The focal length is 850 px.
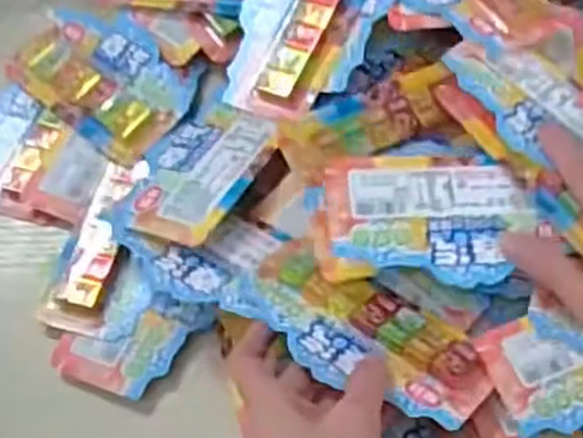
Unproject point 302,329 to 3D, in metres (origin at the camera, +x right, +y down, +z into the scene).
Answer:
(0.006, 0.058, 0.443)

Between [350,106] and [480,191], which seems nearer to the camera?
[480,191]

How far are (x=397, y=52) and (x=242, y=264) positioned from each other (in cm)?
17.8

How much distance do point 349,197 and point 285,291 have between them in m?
0.06

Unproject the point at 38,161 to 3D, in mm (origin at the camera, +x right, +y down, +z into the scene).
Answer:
(-162, -35, 584)

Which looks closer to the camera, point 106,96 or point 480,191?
point 480,191

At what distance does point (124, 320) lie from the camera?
0.51 metres

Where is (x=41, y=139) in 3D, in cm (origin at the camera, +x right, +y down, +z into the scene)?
(-16.1, -5.0, 59.0)

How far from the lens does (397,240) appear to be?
1.470 ft

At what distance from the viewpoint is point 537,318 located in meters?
0.45

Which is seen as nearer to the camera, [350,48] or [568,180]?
[568,180]

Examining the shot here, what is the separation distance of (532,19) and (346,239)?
194 millimetres

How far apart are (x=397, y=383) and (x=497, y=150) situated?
0.488 ft

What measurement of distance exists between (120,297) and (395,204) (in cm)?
17.5

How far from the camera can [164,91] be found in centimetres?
57.6

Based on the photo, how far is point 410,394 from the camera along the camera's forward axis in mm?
412

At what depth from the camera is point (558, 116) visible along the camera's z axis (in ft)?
1.61

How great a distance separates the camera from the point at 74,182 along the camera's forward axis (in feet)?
1.86

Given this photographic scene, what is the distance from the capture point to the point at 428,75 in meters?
0.53

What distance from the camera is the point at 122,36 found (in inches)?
23.84

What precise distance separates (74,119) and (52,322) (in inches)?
5.66
